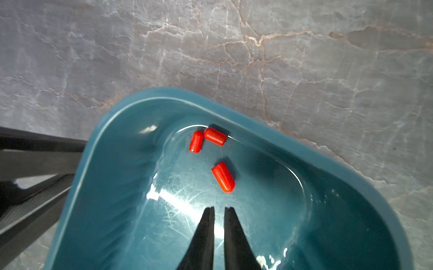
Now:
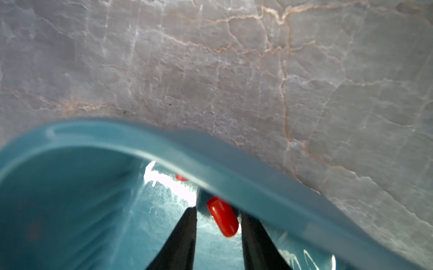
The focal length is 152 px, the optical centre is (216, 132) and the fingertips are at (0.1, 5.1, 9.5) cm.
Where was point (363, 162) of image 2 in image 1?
[320, 135]
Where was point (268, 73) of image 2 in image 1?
[251, 76]
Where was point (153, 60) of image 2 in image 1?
[174, 71]
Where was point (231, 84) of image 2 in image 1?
[227, 85]
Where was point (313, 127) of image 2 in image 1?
[284, 111]
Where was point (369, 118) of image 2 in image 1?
[321, 104]
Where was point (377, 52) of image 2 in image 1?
[320, 61]
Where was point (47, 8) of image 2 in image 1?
[104, 39]
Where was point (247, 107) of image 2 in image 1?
[238, 100]
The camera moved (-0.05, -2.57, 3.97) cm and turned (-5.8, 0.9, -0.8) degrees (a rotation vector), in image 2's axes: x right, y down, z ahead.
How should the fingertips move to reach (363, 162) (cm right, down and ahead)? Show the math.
In image 1: (320, 135)
Lens distortion: small
Without the rotation = (320, 135) rotated by (5.8, -0.9, 0.8) degrees = (317, 121)
Shift in x = 317 - 363 = -46 px
Pixels from centre = 317 - 216 = 101 px
Depth = (focal length × move right - pixels from centre × move ahead) / shift = (152 × (-0.05) - 101 × 3.97) / (-46) = (-7.6 - 400.97) / (-46) = -408.57 / (-46) = 8.9 cm
Right of the camera = (x - centre x) × depth / focal length = (363 - 216) × 8.9 / 152 = 8.6 cm
Down from the camera = (y - centre y) × depth / focal length = (162 - 132) × 8.9 / 152 = 1.8 cm
Offset = (right, down, depth) - fingertips = (8.6, 1.8, 8.9) - (0.1, 5.1, 9.5) = (8.5, -3.3, -0.6) cm
If I closed now, would that point be between the fingertips? no
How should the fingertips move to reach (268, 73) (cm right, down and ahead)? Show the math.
In image 1: (251, 76)
Lens distortion: small
Without the rotation = (251, 76) rotated by (5.8, -0.9, 0.8) degrees = (251, 59)
Shift in x = 251 - 268 = -17 px
Pixels from centre = 251 - 216 = 35 px
Depth = (focal length × move right - pixels from centre × move ahead) / shift = (152 × (-0.05) - 35 × 3.97) / (-17) = (-7.6 - 138.95) / (-17) = -146.55 / (-17) = 8.6 cm
Right of the camera ≈ 2.9 cm
Down from the camera ≈ -3.1 cm
Offset = (right, down, depth) - fingertips = (2.9, -3.1, 8.6) - (0.1, 5.1, 9.5) = (2.8, -8.2, -0.9) cm
If I closed now, would that point be between the fingertips? no
